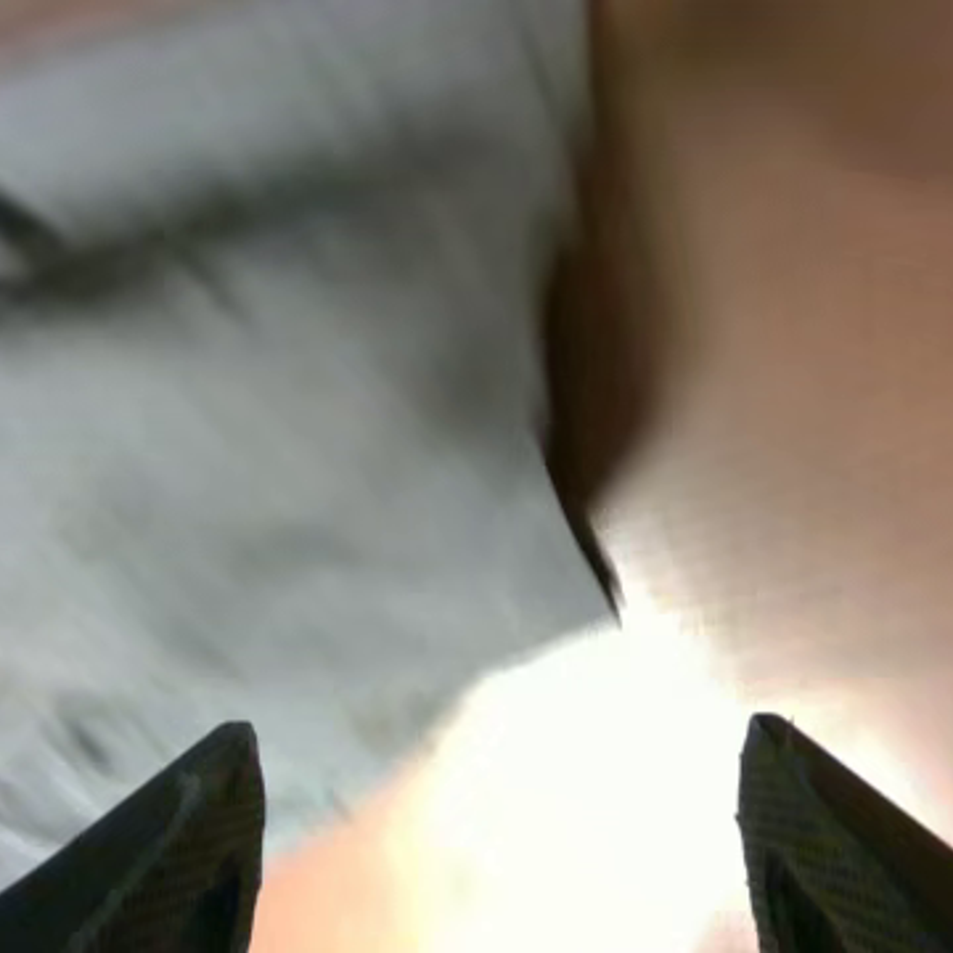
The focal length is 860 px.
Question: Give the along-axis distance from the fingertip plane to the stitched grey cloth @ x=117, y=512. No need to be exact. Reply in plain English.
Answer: 14 centimetres or so.

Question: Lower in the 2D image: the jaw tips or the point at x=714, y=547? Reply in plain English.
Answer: The jaw tips are lower in the 2D image.

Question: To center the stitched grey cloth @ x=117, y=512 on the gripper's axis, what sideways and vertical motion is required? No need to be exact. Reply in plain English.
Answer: You'd move 11 centimetres left and 4 centimetres down.

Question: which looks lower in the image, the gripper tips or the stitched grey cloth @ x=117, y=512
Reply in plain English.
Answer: The gripper tips are lower in the image.

